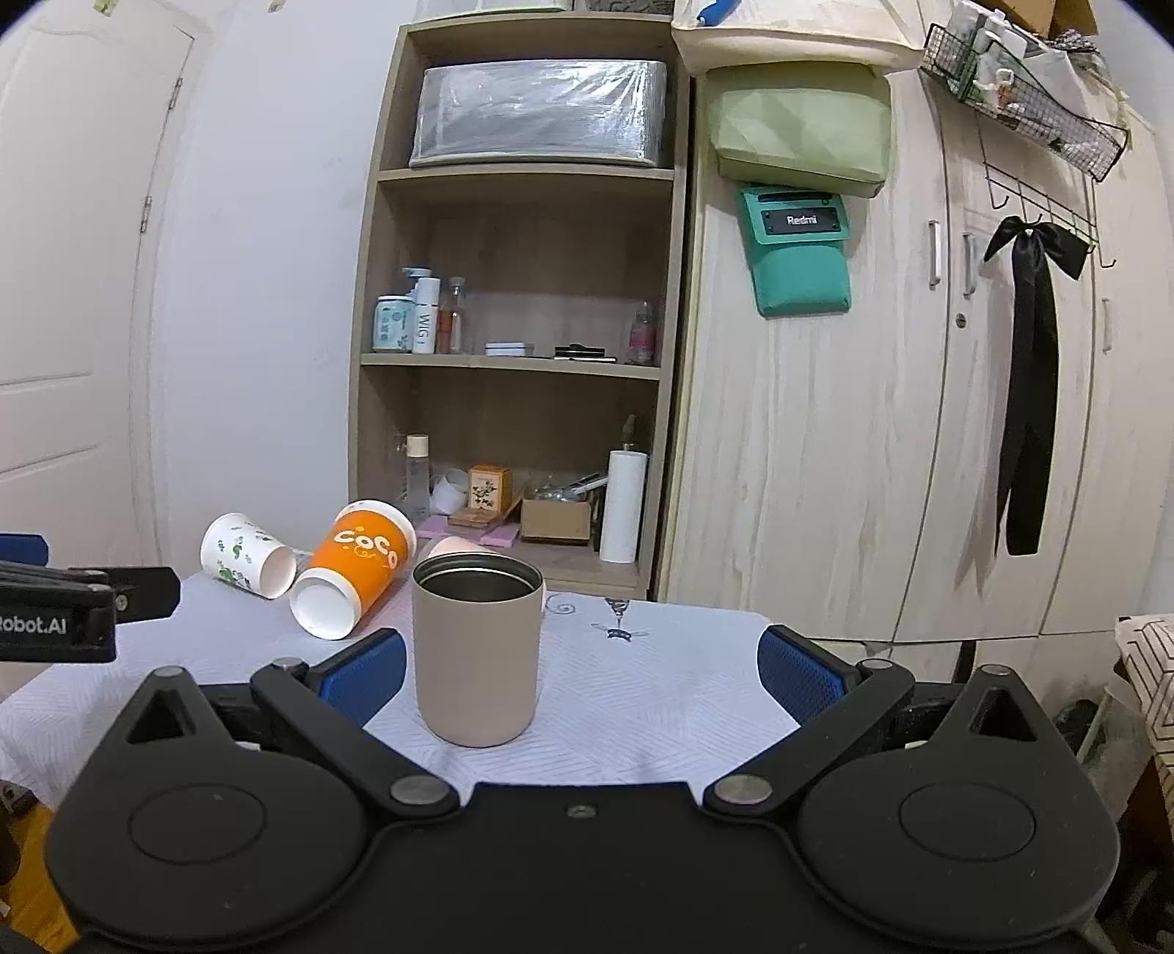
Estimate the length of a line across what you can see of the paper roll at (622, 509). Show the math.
Actual size ≈ 18.2 cm
Endpoints: (617, 562), (629, 450)
Size in the image = √((629 − 617)² + (562 − 450)²) = 113 px
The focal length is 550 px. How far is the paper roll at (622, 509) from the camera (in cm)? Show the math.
Depth = focal length × actual size ÷ size in the image = 550 × 18.2 ÷ 113 = 88.6 cm
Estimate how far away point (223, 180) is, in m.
1.02
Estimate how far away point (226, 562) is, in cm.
42.9
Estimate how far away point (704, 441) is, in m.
0.70
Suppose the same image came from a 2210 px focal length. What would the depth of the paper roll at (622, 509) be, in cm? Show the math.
Depth = focal length × actual size ÷ size in the image = 2210 × 18.2 ÷ 113 = 355.9 cm
